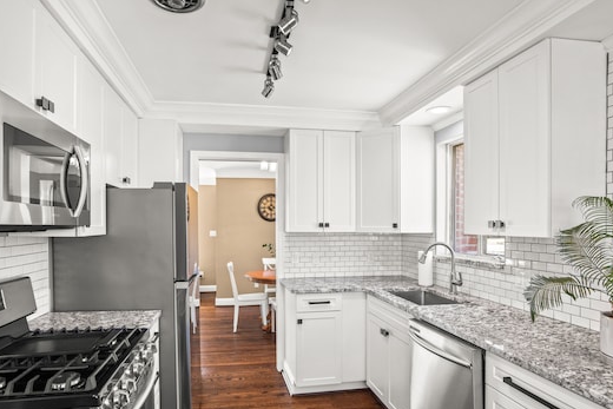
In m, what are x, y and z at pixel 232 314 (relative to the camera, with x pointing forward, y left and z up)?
(6.03, 1.21, -1.79)

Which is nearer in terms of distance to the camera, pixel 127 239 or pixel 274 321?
pixel 127 239

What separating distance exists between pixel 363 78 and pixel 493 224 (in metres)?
1.37

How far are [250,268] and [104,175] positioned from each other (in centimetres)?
476

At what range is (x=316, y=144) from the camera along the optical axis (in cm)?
364

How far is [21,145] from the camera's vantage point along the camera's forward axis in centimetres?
117

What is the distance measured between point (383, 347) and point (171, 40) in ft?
8.58

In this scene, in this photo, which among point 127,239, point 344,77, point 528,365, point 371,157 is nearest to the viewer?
point 528,365

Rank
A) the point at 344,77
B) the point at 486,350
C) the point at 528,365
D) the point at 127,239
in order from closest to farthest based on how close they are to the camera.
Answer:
the point at 528,365 → the point at 486,350 → the point at 127,239 → the point at 344,77

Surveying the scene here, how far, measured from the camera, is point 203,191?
293 inches

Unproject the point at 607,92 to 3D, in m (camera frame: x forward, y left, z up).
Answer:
(2.01, -1.53, 0.57)

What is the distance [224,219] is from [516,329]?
5.46 metres

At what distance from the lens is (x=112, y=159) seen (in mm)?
2518

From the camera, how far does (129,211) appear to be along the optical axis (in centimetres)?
237

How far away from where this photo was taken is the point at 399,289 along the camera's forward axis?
3.18 meters

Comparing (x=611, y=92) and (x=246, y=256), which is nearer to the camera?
(x=611, y=92)

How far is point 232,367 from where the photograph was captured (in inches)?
148

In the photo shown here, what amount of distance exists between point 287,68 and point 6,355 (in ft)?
7.26

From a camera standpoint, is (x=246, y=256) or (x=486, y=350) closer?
(x=486, y=350)

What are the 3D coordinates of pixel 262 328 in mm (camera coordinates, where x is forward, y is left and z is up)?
(5143, 621, -1721)

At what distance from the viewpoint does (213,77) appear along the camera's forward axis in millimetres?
2697

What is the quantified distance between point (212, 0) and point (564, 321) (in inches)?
98.2

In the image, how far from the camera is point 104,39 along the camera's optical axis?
6.59 ft
